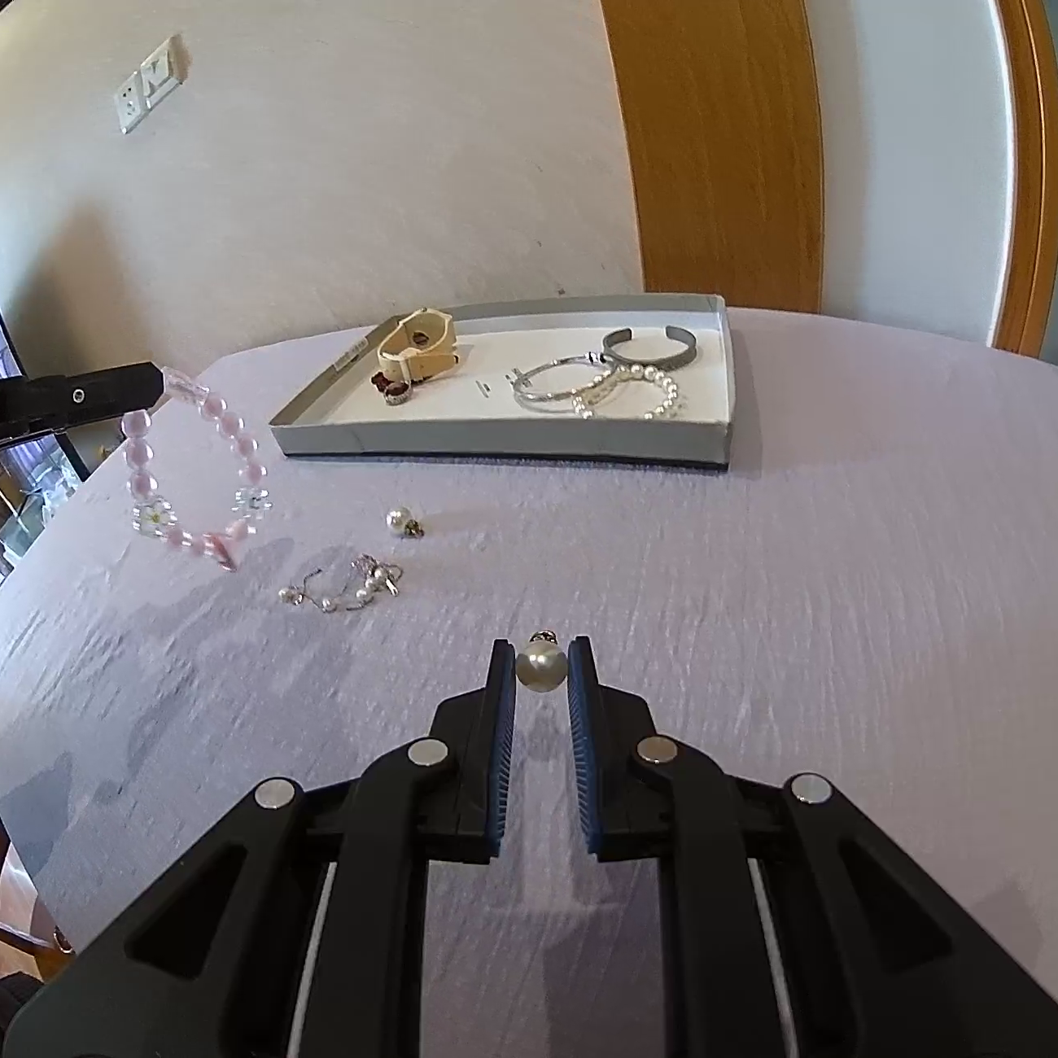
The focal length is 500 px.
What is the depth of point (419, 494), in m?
0.267
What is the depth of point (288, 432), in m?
0.306
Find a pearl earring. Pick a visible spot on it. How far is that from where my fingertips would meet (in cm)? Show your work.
Where the fingertips would meet: pixel (543, 668), depth ≈ 12.9 cm
Pearl earring: pixel (540, 666), depth ≈ 12.6 cm
Ahead = object depth - fingertip depth = 12.6 - 12.9 = -0.3 cm
Right of the fingertips ≈ -0.1 cm
Down from the fingertips ≈ -0.1 cm
Straight-line distance = sqrt(ahead^2 + right^2 + down^2) = sqrt((-0.3)^2 + (-0.1)^2 + (-0.1)^2) = 0.3 cm
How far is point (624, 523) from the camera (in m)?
0.224
